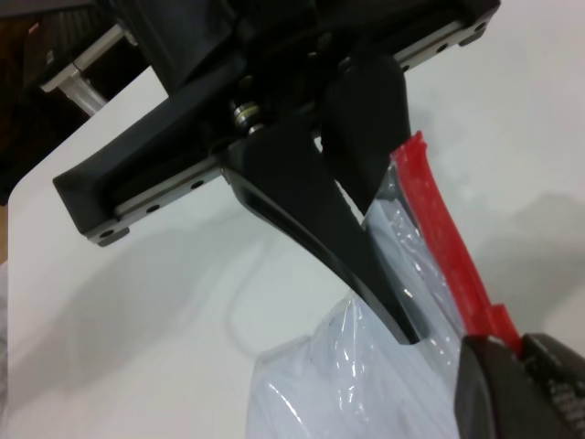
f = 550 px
Q: How much farther than the spot at pixel [518, 175] is the spot at pixel [274, 288] from the camera? Give it in inches. Return JSON.
A: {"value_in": 2.1}
Q: Tell me which of the spot at pixel [431, 155] and the spot at pixel [181, 300] is more distant from the lens. Return JSON.
A: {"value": "spot at pixel [181, 300]"}
Q: Guess how far the spot at pixel [255, 335] is from the lens. Give it in inches. Return JSON.
A: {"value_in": 13.1}
Q: What's the range from the camera to the spot at pixel [155, 97]? Give it in inches. Return JSON.
A: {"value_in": 22.6}
